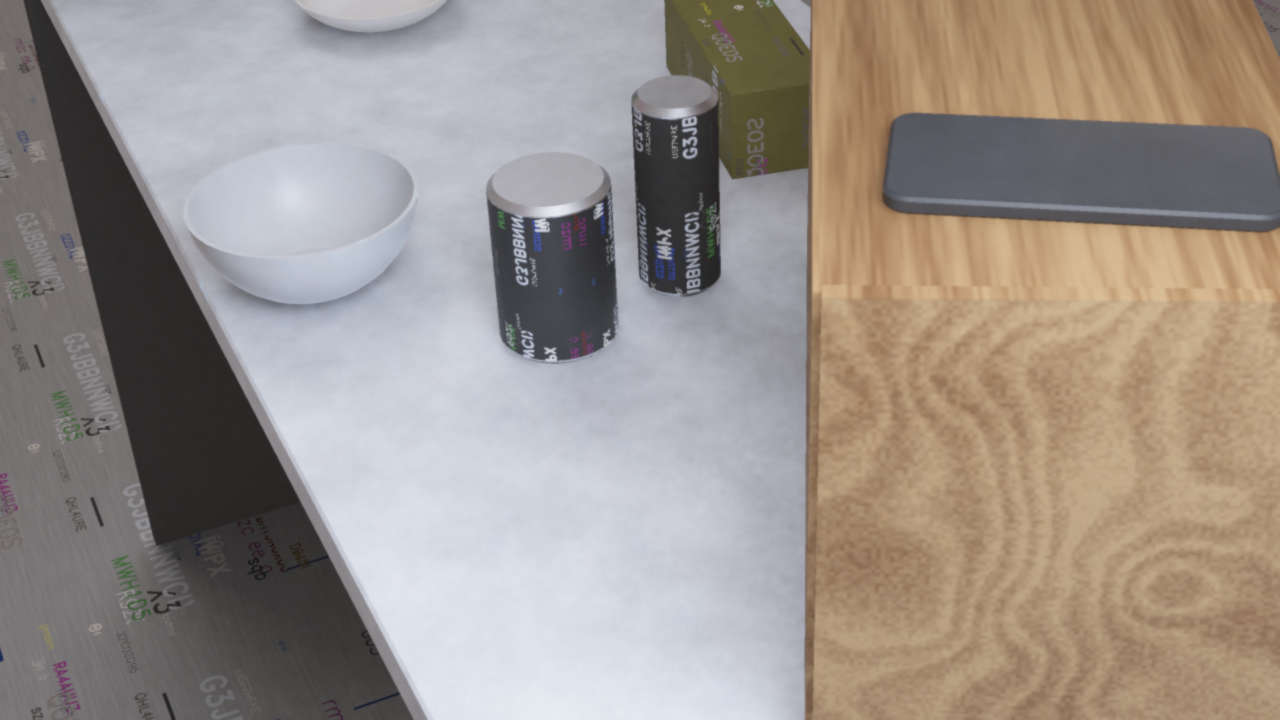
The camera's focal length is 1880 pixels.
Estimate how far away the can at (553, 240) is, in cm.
113.2
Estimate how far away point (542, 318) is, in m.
1.119
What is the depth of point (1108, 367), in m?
0.725
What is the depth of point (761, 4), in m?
1.402
